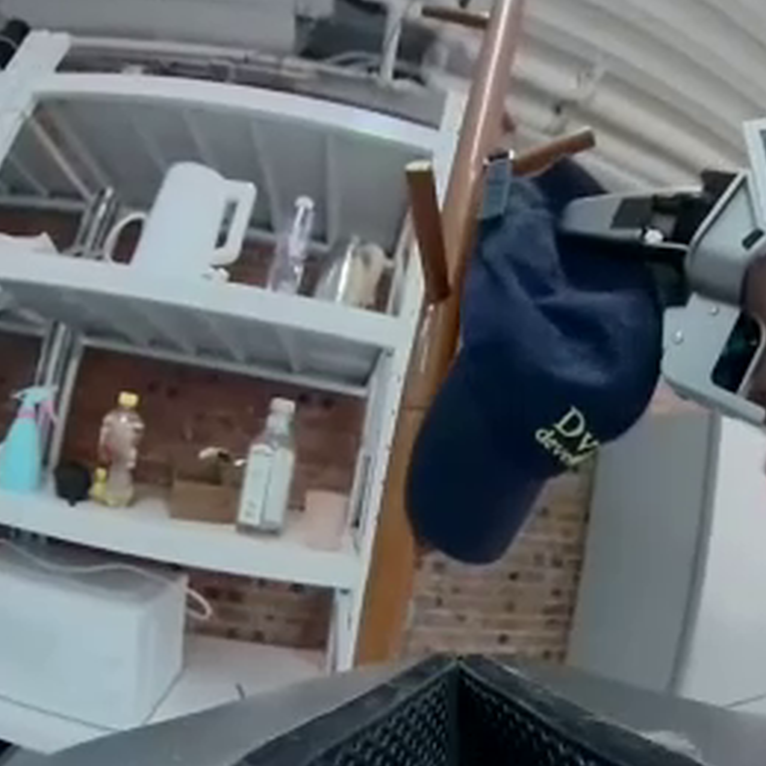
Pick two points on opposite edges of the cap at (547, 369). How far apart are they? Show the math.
Physical size ≈ 10.6 cm
Endpoints: (458, 346), (649, 397)
Size in the image = √((649 − 458)² + (397 − 346)²) = 198 px
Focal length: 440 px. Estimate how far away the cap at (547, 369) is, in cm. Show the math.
Depth = focal length × physical size / size in the image = 440 × 10.6 / 198 = 23.6 cm
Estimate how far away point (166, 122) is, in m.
0.748
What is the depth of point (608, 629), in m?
1.254
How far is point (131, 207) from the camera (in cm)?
114.2
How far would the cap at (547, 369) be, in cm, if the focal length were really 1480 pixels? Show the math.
Depth = focal length × physical size / size in the image = 1480 × 10.6 / 198 = 79.2 cm
